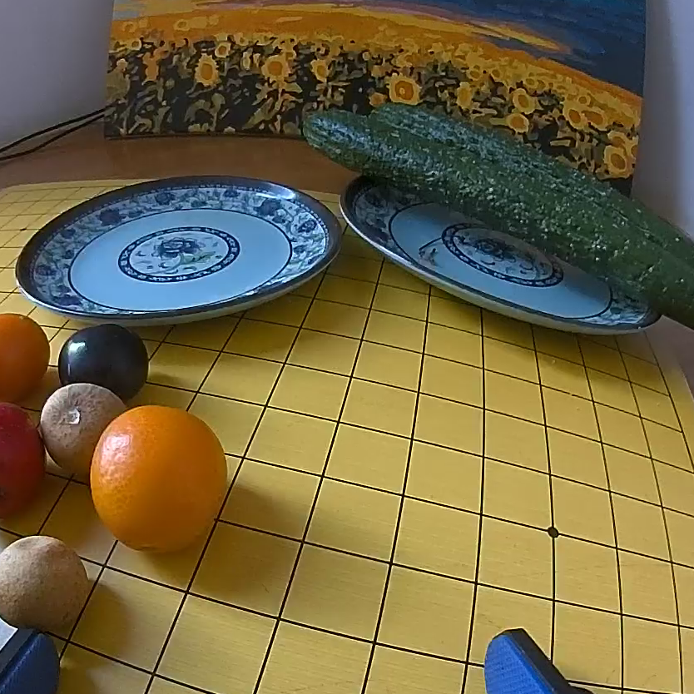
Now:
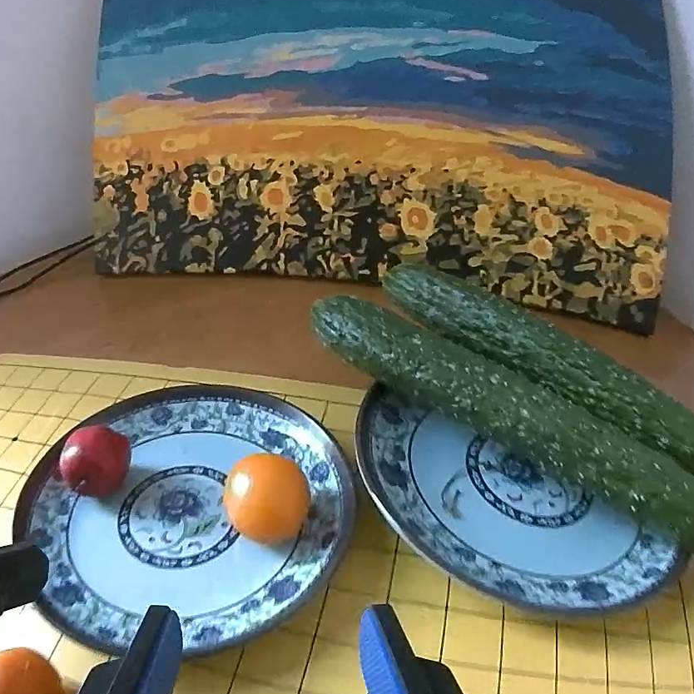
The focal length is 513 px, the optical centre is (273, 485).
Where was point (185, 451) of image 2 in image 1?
[185, 219]
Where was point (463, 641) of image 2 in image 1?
[445, 344]
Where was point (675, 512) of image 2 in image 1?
[637, 262]
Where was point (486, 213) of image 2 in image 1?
[467, 89]
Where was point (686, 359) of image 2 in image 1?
hidden
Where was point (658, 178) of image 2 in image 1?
[629, 76]
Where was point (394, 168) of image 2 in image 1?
[385, 48]
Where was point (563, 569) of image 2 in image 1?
[537, 310]
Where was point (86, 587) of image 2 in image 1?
[84, 297]
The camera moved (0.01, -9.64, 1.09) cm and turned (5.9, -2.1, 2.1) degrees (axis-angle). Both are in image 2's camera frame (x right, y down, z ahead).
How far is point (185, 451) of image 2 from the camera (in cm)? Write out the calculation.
In image 1: (185, 219)
Lens distortion: too large to triangulate
Estimated depth ≈ 24.6 cm
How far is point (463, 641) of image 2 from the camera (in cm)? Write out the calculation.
In image 1: (445, 344)
Lens distortion: too large to triangulate
Estimated depth ≈ 17.7 cm
